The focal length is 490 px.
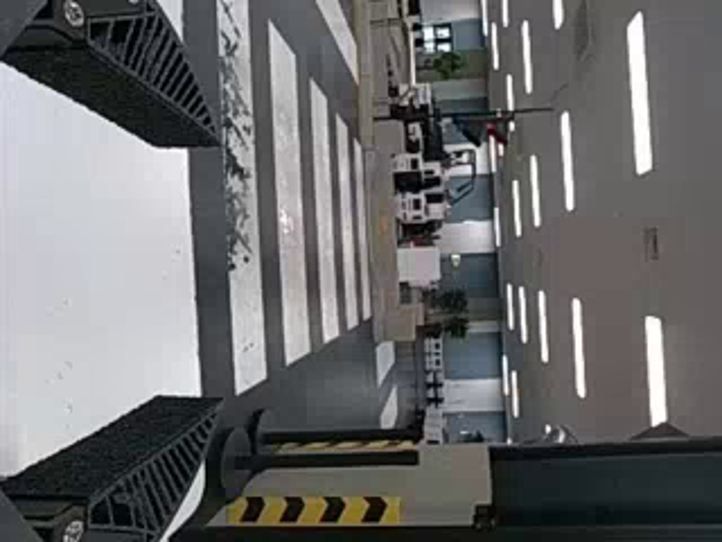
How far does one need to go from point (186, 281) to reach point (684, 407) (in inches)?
148.38

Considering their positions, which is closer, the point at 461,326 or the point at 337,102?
the point at 337,102

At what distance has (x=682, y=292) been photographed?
325.8 cm

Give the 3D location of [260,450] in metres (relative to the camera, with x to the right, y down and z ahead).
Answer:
(-0.523, 0.945, 2.622)

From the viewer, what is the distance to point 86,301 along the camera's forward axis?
0.465m

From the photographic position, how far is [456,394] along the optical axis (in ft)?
45.568

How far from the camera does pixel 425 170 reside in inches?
380.70

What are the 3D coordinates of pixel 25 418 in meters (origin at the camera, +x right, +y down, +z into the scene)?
(-0.257, 0.114, 0.395)

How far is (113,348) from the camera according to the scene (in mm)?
497

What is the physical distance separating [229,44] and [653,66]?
121.25 inches

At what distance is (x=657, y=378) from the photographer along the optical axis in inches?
146.04

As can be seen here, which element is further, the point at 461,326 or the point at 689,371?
the point at 461,326

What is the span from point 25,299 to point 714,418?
3.644 m

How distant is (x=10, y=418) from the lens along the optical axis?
15.05 inches

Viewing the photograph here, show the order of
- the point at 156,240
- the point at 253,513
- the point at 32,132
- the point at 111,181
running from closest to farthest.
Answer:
the point at 32,132
the point at 111,181
the point at 156,240
the point at 253,513

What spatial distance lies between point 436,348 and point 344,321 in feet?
31.185

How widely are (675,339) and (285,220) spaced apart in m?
2.915

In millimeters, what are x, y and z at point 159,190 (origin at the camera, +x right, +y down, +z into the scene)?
(-233, -93, 586)

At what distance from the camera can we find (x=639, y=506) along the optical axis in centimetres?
133.0

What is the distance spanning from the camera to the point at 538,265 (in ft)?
28.212

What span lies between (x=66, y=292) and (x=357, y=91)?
6432mm

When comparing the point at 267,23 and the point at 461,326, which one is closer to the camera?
the point at 267,23

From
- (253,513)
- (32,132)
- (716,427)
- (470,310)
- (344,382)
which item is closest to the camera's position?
(32,132)
